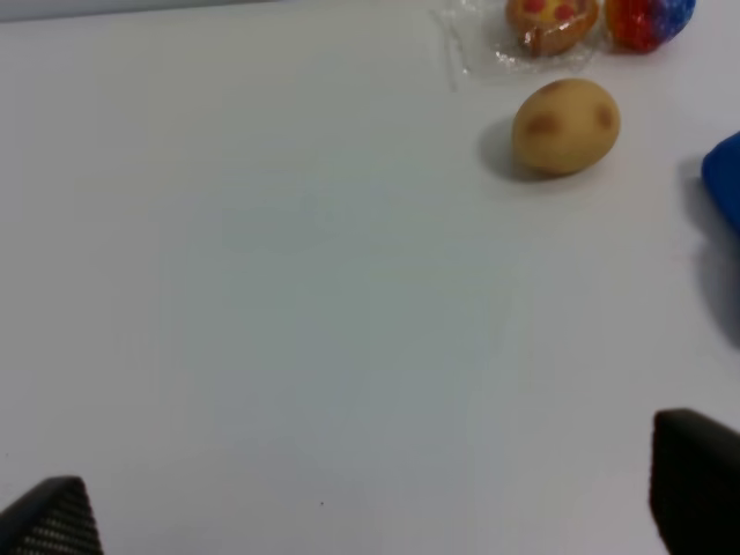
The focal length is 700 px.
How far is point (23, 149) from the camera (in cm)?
53.2
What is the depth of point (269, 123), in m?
0.55
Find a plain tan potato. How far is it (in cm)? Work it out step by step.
Pixel: (567, 124)
Endpoints: (513, 126), (620, 126)
Span in pixels = 620 - 513 = 107 px
Real span ~ 6.8 cm
Depth = focal length * real span / span in pixels = 700 * 6.8 / 107 = 44.5 cm
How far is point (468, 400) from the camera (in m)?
0.38
